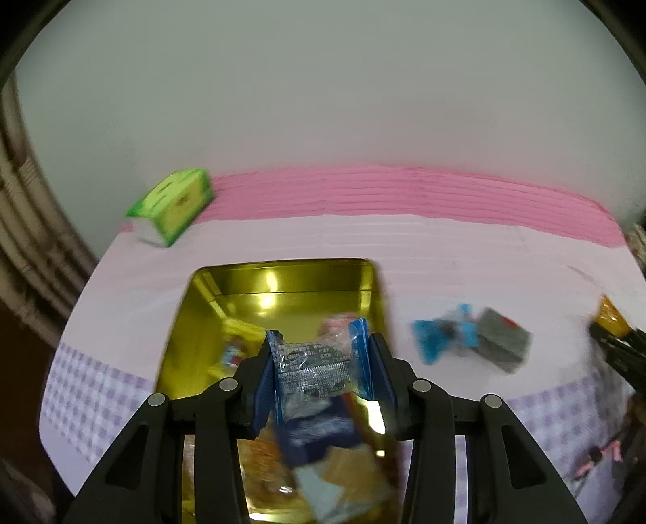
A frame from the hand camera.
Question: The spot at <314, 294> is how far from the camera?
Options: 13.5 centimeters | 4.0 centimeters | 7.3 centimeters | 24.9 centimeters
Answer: 24.9 centimeters

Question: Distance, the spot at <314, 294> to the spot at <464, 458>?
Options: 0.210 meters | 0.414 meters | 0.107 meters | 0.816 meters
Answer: 0.210 meters

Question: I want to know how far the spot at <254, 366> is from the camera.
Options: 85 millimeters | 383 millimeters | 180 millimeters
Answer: 85 millimeters

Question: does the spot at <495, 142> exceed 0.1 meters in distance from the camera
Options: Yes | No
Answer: Yes

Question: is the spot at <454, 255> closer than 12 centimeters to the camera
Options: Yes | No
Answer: No

